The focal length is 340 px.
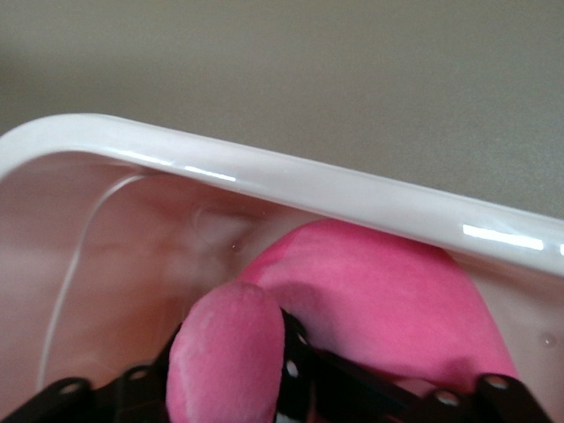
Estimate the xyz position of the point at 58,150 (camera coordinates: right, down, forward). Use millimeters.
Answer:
(-76, -21, 114)

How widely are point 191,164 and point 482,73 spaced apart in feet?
0.644

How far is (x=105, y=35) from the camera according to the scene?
0.888 feet

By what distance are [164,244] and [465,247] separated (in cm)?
19.2

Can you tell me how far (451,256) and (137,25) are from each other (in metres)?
0.276

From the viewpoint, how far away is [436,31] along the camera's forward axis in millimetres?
214

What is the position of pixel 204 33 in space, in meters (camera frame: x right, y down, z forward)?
(-0.059, -0.133, 0.251)

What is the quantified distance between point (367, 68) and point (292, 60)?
0.052m

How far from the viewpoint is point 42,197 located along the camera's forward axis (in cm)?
13.7

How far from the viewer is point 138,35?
0.264 metres

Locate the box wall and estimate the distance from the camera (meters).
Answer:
[264, 172], 0.101 meters

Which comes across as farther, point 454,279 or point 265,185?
point 454,279

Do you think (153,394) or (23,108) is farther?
(23,108)

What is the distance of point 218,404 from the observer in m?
0.090

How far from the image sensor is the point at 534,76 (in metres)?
0.202

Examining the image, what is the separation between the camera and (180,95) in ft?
0.841

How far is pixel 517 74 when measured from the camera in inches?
8.03

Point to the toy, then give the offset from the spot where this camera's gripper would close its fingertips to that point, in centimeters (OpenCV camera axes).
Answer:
(379, 291), offset (4.6, -3.1, -3.8)

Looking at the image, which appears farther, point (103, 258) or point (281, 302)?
point (103, 258)
